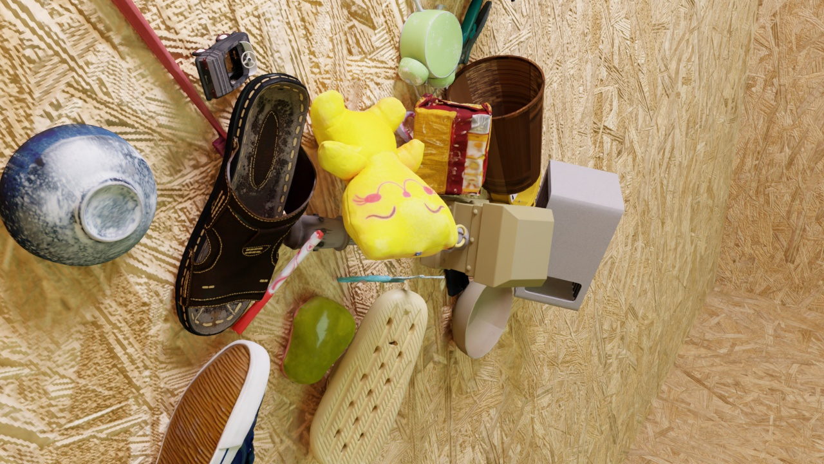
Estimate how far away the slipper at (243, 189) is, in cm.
56.1
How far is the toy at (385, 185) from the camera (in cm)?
62.4
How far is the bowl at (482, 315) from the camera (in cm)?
101.7
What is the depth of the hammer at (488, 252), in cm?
73.1
